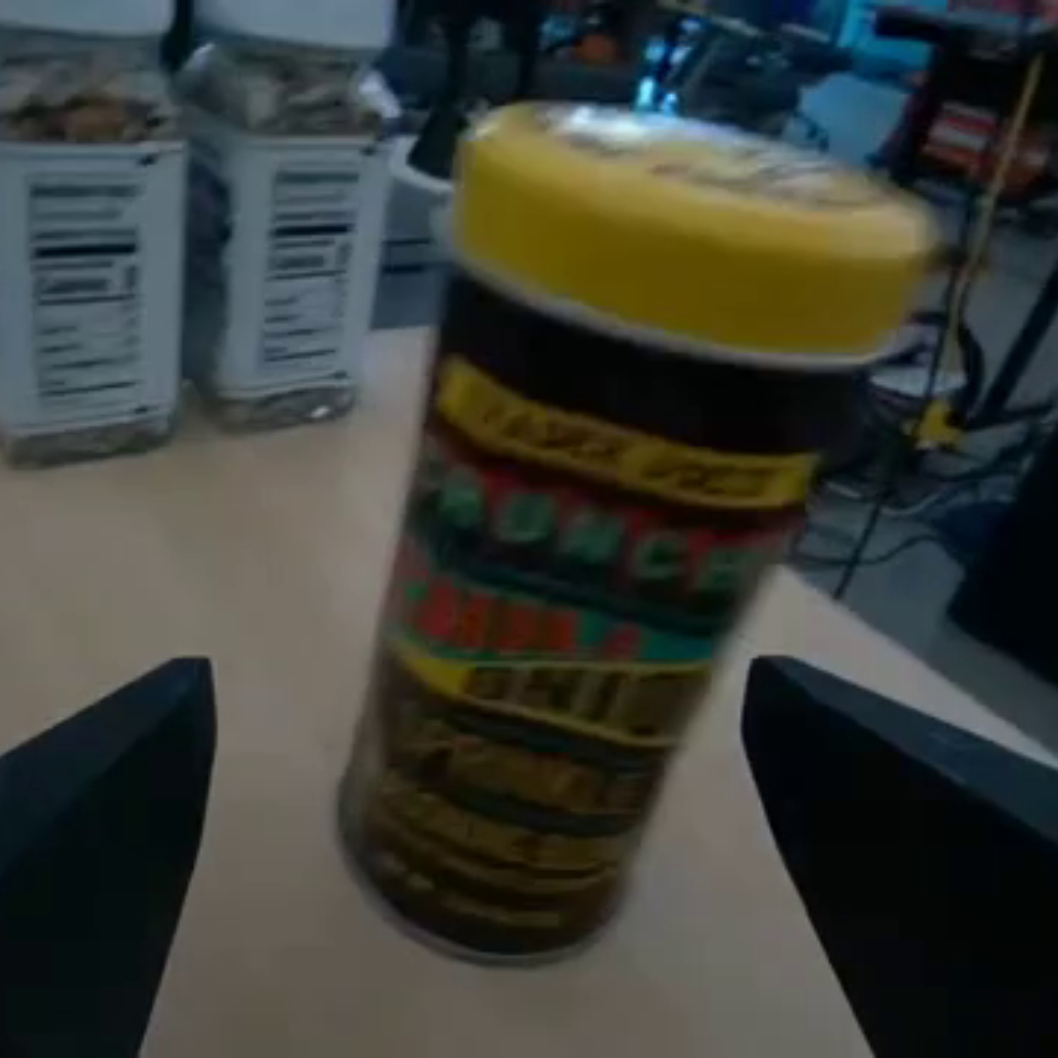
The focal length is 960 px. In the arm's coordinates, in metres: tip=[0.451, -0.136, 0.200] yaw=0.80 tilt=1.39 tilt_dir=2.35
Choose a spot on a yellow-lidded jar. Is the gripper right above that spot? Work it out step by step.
Yellow-lidded jar: pixel (621, 530)
Going straight down, the gripper lands at: (415, 988)
Gap right in the picture ~ 0.012 m
Gap up in the picture ~ 0.006 m
Picture right, in the arm's axes = (cos(yaw), sin(yaw)) = (cos(0.80), sin(0.80)) = (0.697, 0.717)
Picture up, in the arm's axes = (-sin(yaw), cos(yaw)) = (-0.717, 0.697)
Move = gap right * picture right + gap up * picture up = 0.012 * (0.697, 0.717) + 0.006 * (-0.717, 0.697) = (0.004, 0.013) m
New position = tip + move = (0.451, -0.136) + (0.004, 0.013) = (0.455, -0.123) m
Length of the move = sqrt(0.004**2 + 0.013**2) = 0.014 m
Lined up (within 0.02 m)? 0.014 < 0.02, so yes
